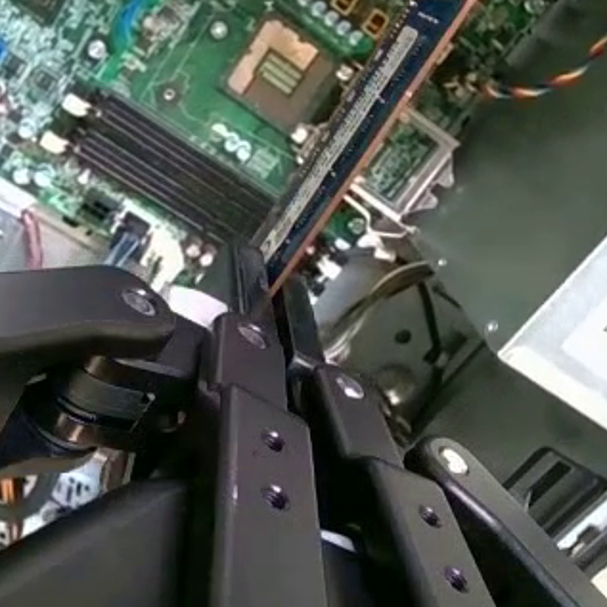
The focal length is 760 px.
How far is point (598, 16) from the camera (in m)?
0.322
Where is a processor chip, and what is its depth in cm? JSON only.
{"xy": [280, 79], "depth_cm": 36.1}
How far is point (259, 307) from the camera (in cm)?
13.1
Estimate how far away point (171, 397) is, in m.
0.107
